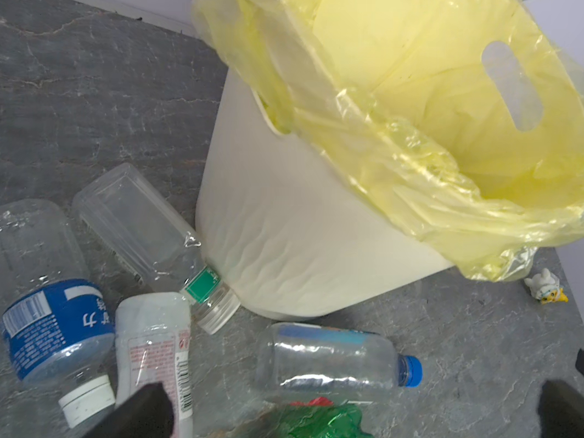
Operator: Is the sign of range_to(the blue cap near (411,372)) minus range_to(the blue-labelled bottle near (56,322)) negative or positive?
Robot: positive
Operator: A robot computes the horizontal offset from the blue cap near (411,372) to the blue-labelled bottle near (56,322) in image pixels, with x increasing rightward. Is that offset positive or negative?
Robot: negative
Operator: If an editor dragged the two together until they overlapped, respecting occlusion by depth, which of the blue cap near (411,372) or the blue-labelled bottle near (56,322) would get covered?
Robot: the blue cap
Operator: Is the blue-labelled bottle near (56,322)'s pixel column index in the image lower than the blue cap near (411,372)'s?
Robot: yes
